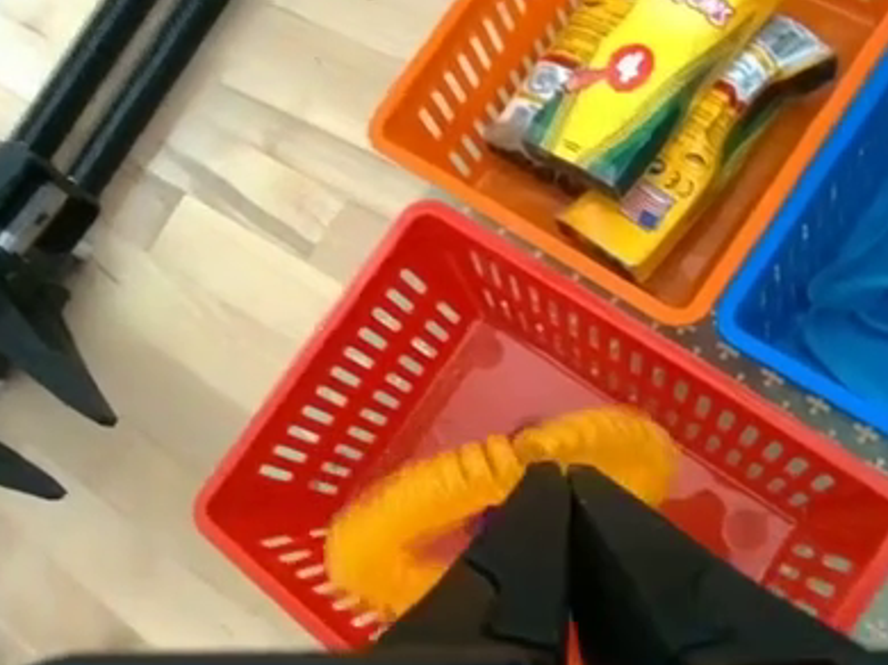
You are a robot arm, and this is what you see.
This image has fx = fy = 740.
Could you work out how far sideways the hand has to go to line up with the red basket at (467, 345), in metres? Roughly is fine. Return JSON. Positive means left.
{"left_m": 0.02}
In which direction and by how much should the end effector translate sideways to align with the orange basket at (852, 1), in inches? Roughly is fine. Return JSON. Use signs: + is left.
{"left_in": -4}
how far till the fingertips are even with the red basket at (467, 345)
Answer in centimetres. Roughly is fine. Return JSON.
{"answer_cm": 15}
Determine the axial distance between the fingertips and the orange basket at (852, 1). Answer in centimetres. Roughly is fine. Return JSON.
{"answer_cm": 18}
